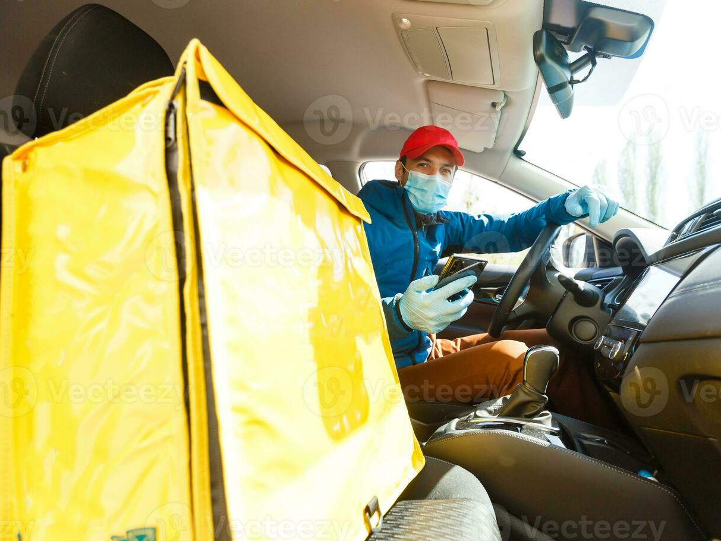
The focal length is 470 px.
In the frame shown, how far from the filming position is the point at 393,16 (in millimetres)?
1573

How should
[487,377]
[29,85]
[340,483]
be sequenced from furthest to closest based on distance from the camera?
[487,377] > [29,85] > [340,483]

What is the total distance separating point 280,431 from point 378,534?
1.00ft

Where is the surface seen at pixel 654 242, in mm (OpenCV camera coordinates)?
(841, -79, 1322)

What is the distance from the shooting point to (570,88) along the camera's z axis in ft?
5.18

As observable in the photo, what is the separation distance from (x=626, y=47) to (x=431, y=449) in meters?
1.28

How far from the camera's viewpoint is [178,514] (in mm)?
445

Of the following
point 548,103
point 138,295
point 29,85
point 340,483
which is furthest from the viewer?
point 548,103

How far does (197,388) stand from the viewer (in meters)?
0.43

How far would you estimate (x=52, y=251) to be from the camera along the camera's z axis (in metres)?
0.48

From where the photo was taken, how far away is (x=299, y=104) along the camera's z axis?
2.23 metres

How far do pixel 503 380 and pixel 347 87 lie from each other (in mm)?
1418

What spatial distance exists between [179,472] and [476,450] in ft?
2.32

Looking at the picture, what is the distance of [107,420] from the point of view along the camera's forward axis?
0.46 meters

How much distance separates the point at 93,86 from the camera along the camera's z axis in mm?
851

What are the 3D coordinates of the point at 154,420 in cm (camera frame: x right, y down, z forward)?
(-20, 14, 45)

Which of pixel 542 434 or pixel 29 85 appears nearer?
pixel 29 85

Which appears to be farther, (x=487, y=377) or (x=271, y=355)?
(x=487, y=377)

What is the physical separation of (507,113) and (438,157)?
1.57 ft

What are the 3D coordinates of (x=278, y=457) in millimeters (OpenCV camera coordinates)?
(-82, 188, 471)

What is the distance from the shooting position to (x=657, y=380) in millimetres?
871

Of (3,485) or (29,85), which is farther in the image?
(29,85)

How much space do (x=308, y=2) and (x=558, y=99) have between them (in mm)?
927
